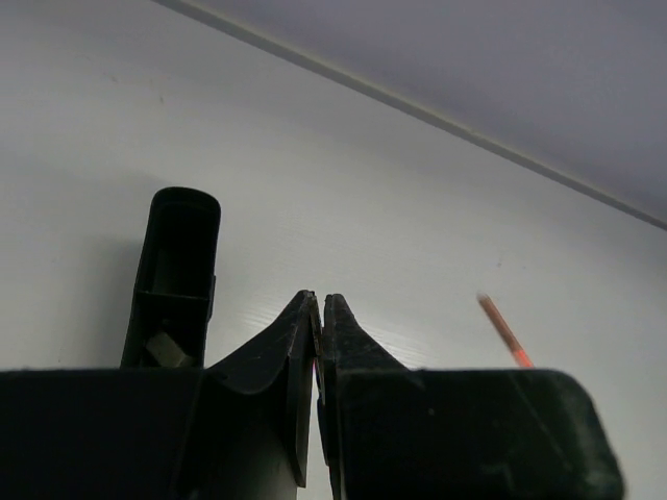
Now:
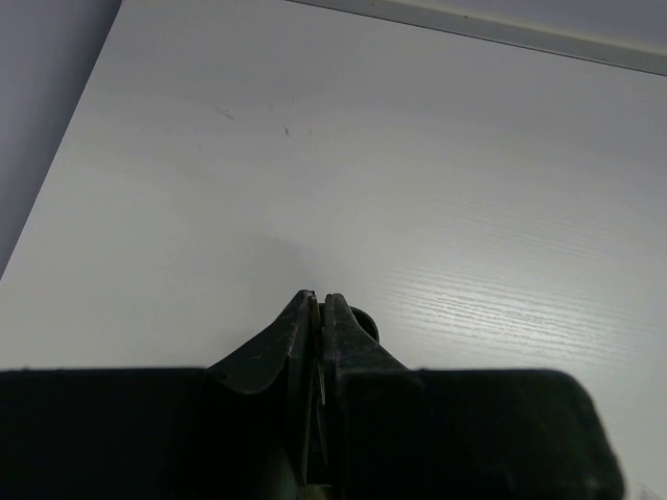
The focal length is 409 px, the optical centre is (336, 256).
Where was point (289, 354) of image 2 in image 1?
on the gripper
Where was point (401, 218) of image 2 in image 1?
[244, 174]
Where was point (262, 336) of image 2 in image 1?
on the gripper
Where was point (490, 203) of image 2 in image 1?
[307, 175]
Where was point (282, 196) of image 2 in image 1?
[152, 144]
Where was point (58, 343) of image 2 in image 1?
out of view
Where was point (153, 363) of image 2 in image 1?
[20, 252]
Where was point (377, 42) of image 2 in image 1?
[238, 55]
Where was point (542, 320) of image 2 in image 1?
[335, 252]
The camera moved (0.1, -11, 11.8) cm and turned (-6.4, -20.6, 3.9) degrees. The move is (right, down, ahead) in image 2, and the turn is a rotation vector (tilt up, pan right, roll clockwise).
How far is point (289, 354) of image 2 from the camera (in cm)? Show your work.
In image 1: it moves with the camera, so can't triangulate
Estimated depth ≈ 8.9 cm
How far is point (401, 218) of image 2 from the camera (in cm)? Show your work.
In image 1: (244, 174)
Lens distortion: small
Corrected for the turn = (244, 174) rotated by (6.4, 20.6, -3.9) degrees = (385, 128)
Shift in y = 128 − 218 = -90 px
Pixels from centre = 128 − 256 = -128 px
Depth = (focal length × move down − pixels from centre × move ahead) ÷ shift = (409 × (-11) − (-128) × 11.8) ÷ (-90) = (-4499 − (-1510.4)) ÷ (-90) = -2988.6 ÷ (-90) = 33.2 cm
